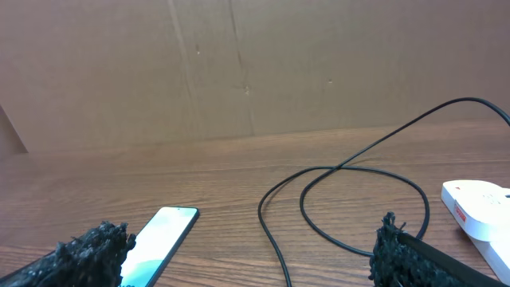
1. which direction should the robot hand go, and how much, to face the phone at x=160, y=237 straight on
134 millimetres left and 208 millimetres down
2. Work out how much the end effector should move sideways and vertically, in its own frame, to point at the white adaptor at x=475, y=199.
235 millimetres right and 97 millimetres down
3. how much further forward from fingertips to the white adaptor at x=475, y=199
152 millimetres
